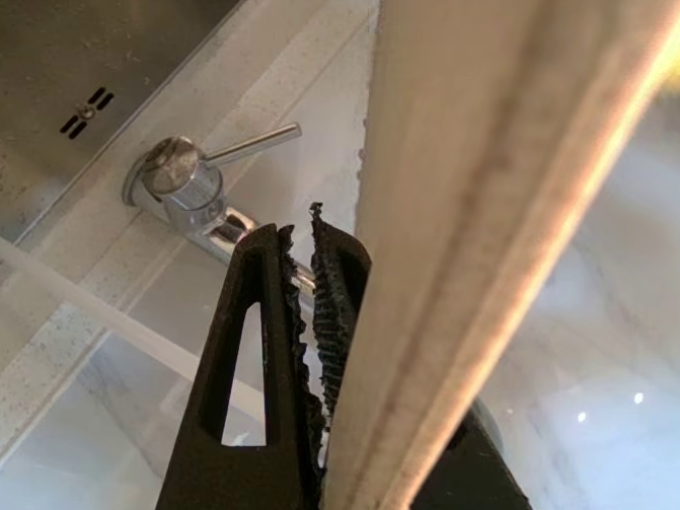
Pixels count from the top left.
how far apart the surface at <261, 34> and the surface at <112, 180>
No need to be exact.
Roughly 19 centimetres in a straight line.
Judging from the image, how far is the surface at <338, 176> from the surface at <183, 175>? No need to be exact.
The distance is about 19 centimetres.
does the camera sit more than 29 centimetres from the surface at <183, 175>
yes
